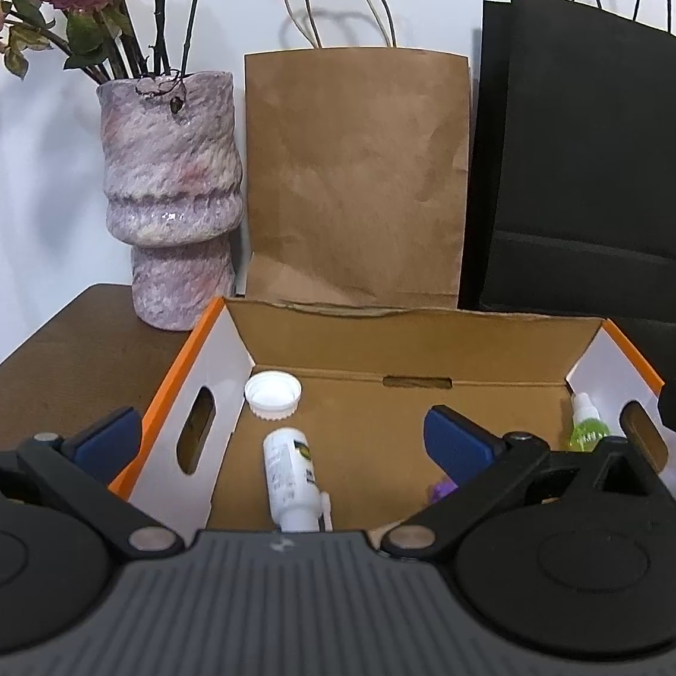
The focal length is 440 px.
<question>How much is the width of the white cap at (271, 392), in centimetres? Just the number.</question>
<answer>4.1</answer>
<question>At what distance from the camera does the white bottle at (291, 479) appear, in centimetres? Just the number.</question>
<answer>23.8</answer>
